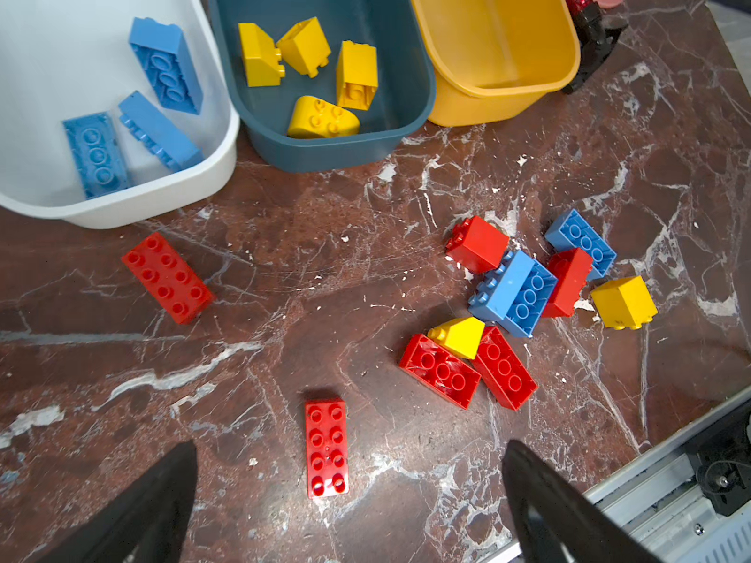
Scanning the image column by column from right to left, which do you reach first, the red lego at (161, 270) or the yellow sloped lego at (624, 303)?
A) the red lego
B) the yellow sloped lego
B

Moving a pointer rightward across the image, is the red lego at (161, 270) reached after the yellow sloped lego at (624, 303)?
A) no
B) yes
A

